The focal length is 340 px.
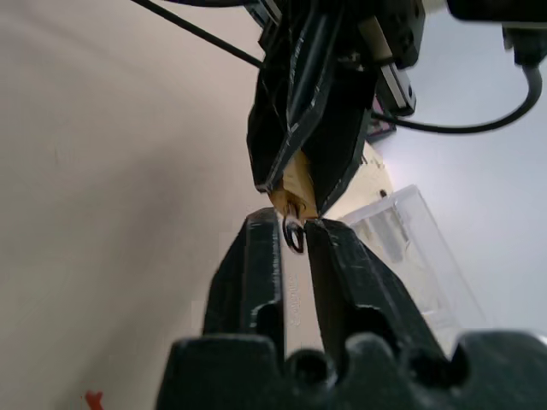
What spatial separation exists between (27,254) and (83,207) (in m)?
0.04

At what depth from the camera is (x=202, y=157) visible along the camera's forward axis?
0.27 meters

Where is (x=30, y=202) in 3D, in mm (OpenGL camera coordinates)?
(-109, 1, -149)

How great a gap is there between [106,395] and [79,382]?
0.01 m

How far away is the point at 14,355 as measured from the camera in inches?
4.81

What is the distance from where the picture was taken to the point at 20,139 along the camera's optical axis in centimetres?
15.6

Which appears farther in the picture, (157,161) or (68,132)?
(157,161)

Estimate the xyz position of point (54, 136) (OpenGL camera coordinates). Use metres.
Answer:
(-0.113, 0.035, -0.171)

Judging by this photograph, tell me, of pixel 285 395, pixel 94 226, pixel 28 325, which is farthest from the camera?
pixel 94 226

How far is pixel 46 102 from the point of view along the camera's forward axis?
175 mm

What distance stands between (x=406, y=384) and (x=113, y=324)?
148 mm

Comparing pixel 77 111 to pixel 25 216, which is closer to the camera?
pixel 25 216

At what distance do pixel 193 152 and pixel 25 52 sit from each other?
118 mm

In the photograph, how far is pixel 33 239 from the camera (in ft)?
0.47

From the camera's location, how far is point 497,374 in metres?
0.05

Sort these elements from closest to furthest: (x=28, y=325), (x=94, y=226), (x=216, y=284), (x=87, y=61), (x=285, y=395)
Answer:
(x=285, y=395), (x=216, y=284), (x=28, y=325), (x=94, y=226), (x=87, y=61)

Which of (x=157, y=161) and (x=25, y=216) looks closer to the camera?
(x=25, y=216)

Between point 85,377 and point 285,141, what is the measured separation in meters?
0.13

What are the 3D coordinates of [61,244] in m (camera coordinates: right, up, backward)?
(-0.097, -0.019, -0.152)

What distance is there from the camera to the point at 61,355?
5.28 inches

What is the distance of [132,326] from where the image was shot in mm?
163

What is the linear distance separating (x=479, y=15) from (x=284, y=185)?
0.293 feet

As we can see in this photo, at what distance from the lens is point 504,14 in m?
0.11
